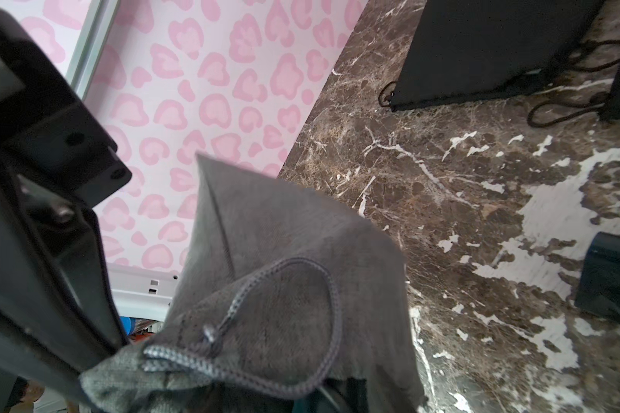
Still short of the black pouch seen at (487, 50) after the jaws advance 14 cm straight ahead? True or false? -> True
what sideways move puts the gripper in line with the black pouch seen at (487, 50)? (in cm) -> Right by 22.5 cm
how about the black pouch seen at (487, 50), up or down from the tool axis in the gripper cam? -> Up
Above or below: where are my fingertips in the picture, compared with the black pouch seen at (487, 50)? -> Below
